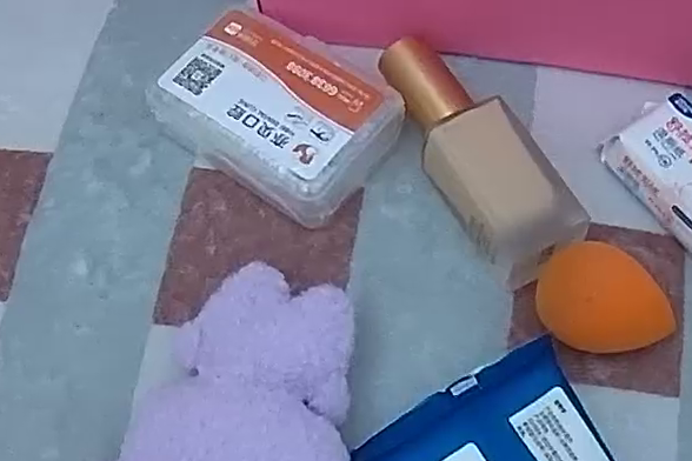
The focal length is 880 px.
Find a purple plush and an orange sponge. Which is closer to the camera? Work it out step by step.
Purple plush: at (250, 443), depth ~ 27.4 cm
Orange sponge: at (603, 299), depth ~ 30.8 cm
Comparison: 27.4 < 30.8
Closer to the camera: purple plush
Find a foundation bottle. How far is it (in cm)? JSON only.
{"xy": [497, 173], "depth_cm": 31.9}
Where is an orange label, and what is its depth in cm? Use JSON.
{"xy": [306, 72], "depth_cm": 32.5}
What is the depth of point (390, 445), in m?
0.304
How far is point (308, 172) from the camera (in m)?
0.311
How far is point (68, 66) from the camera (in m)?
0.355
